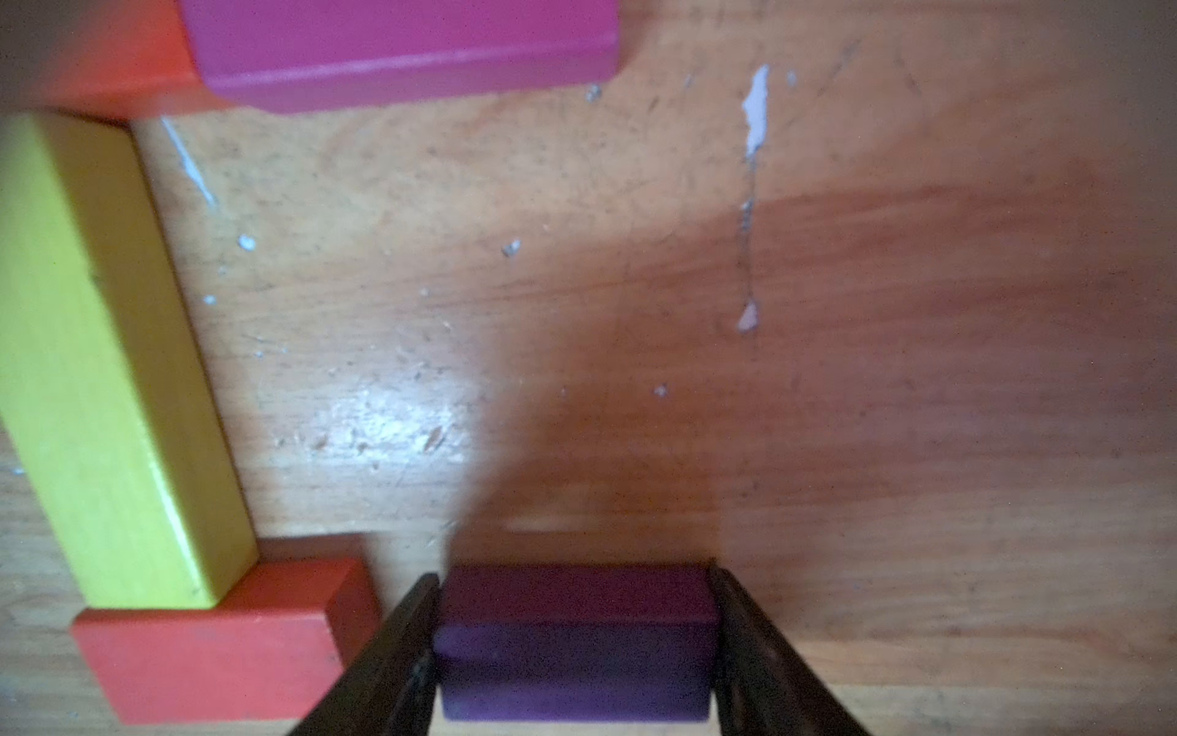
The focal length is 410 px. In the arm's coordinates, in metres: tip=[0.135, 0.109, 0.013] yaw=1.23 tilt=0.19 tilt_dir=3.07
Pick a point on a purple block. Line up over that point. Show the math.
Purple block: pixel (574, 599)
Spot straight below the gripper: (579, 595)
Offset right in the image: about -0.001 m
Offset up in the image: about 0.005 m
Image right, in the arm's axes = (cos(yaw), sin(yaw)) = (cos(1.23), sin(1.23)) = (0.334, 0.942)
Image up, in the arm's axes = (-sin(yaw), cos(yaw)) = (-0.942, 0.334)
Move = offset right * image right + offset up * image up = -0.001 * (0.334, 0.942) + 0.005 * (-0.942, 0.334) = (-0.005, 0.001) m
Goal = tip + move = (0.135, 0.109) + (-0.005, 0.001) = (0.130, 0.110) m
Distance to move = sqrt((-0.005)^2 + 0.001^2) = 0.005 m
Lined up before moving (within 0.02 m)? 0.005 < 0.02, so yes
